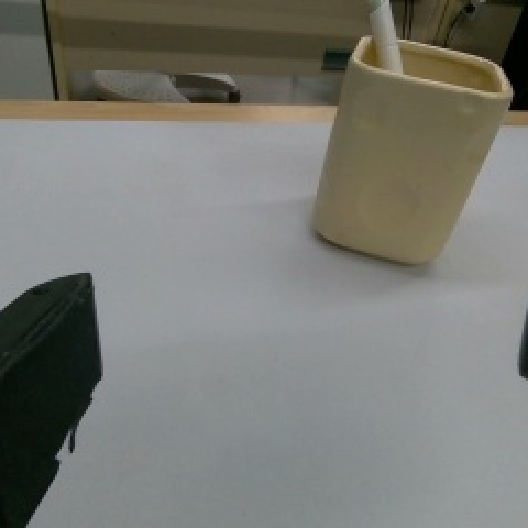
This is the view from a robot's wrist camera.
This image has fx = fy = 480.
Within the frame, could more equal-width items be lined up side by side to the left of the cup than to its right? Yes
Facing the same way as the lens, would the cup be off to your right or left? Right
